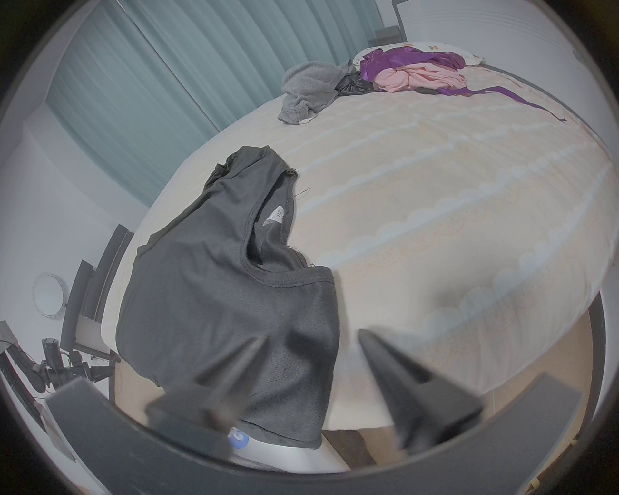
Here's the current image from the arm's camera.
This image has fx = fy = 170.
Along the optical axis, what's the offset from pixel 395,292 to pixel 260,237, in cm? Number only. -> 8.0
Give an estimate of the distance between pixel 419,252 and pixel 300,128. (Unit: cm) Number only. -> 35.2
the depth at pixel 312,158, in cm? Number only. -> 23.3
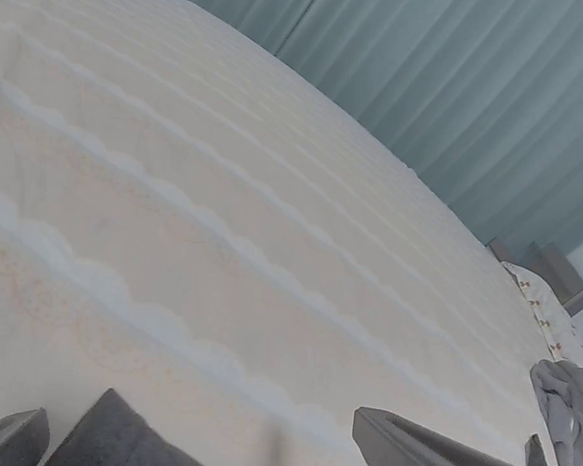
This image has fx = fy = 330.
Along the optical axis, what's the offset from pixel 92,389 to pixel 427,328, in cm? Number only. -> 22.2
Give an estimate of the distance between pixel 92,389 and pixel 109,24. (Unit: cm) Number only. -> 42.3
the depth at pixel 217,316, in cm? Number only. -> 14.4
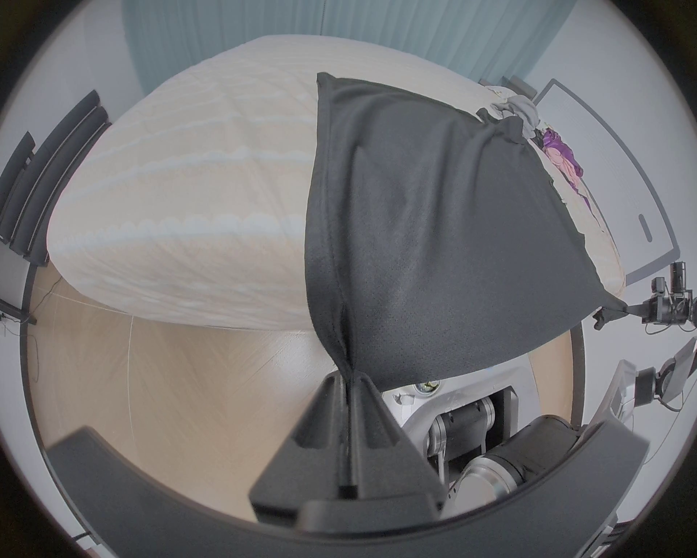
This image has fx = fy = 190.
Give an estimate of the distance between pixel 375,227 and pixel 252,169. (Unit: cm) Number only. -> 12.0
the depth at pixel 411,332, in cm? Number only. -> 14.4
